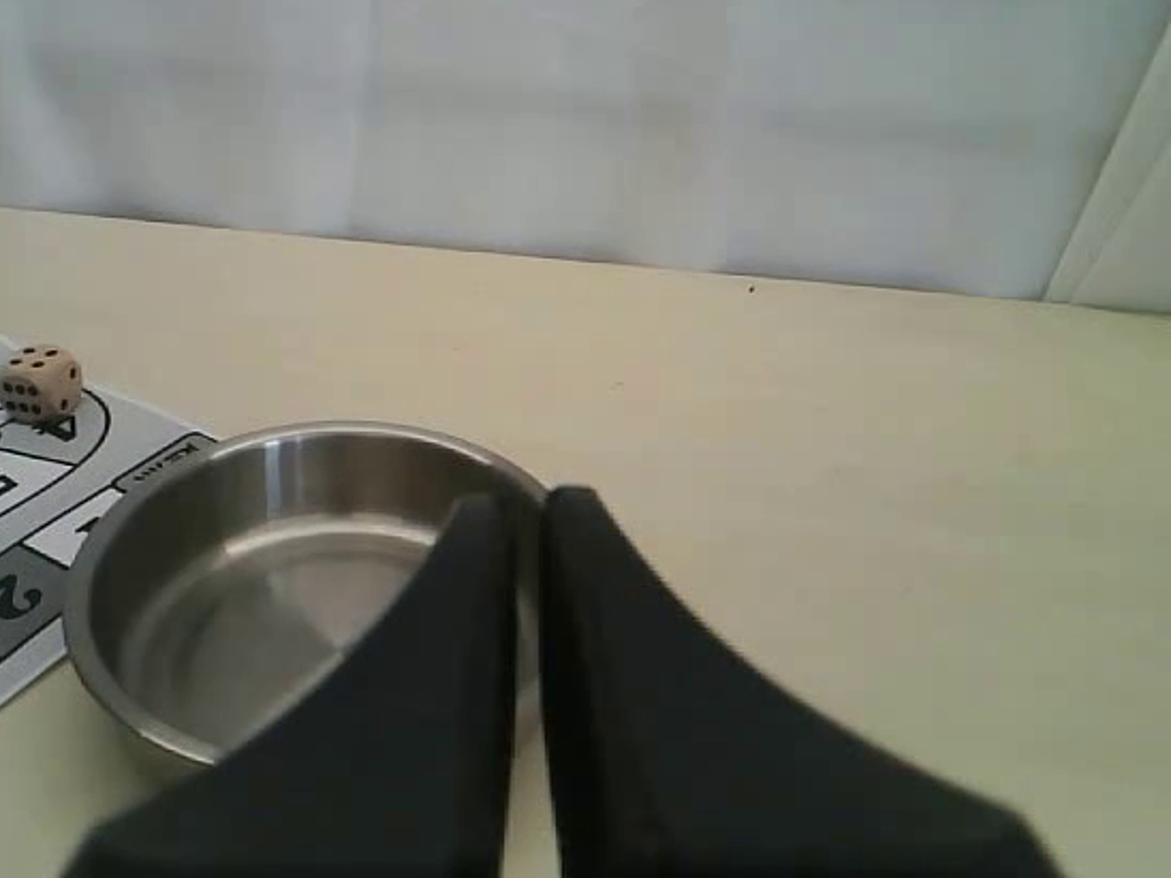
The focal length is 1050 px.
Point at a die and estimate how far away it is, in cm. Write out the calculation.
Pixel: (39, 387)
Edge pixels: (39, 345), (39, 421)
Span in the image = 421 - 345 = 76 px
Actual span ~ 3.7 cm
Distance = focal length * actual span / span in the image = 1050 * 3.7 / 76 = 51.1 cm
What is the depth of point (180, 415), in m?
0.525
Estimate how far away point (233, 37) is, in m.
0.676
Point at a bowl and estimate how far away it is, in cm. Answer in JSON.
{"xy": [242, 569], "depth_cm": 42.4}
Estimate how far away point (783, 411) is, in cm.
56.7
